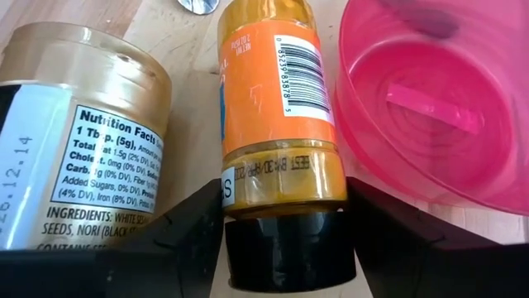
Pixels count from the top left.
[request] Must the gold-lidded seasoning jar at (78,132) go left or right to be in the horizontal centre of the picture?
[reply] right
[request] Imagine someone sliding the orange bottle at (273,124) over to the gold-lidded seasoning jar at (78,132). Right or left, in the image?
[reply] left
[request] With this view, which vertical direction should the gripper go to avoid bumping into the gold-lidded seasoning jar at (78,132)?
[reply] down
